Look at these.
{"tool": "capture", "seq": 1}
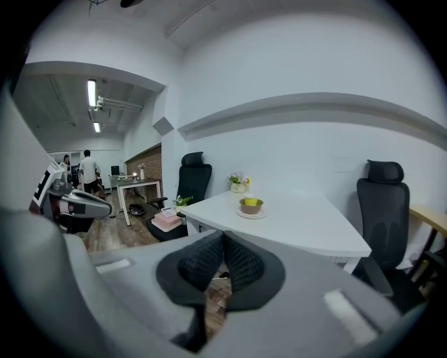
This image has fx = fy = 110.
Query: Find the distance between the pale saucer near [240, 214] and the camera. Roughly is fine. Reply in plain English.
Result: Somewhere near 0.46 m.
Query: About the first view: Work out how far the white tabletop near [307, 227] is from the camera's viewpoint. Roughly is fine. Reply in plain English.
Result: It's roughly 0.31 m from the lens.
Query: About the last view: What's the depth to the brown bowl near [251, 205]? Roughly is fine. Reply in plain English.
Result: Roughly 0.47 m.
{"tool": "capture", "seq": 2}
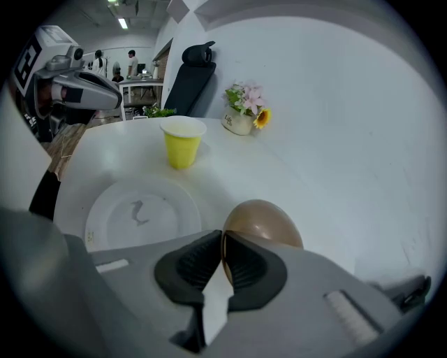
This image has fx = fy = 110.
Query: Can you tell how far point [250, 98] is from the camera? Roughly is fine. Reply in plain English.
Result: Its depth is about 0.26 m.
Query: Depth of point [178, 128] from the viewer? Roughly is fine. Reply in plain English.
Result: Maybe 0.17 m.
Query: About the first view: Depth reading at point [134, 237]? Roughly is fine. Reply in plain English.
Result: 1.14 m from the camera.
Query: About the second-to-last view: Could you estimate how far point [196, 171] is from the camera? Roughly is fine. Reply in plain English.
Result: Maybe 1.15 m.
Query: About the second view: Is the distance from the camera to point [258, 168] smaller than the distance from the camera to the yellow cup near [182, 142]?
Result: no
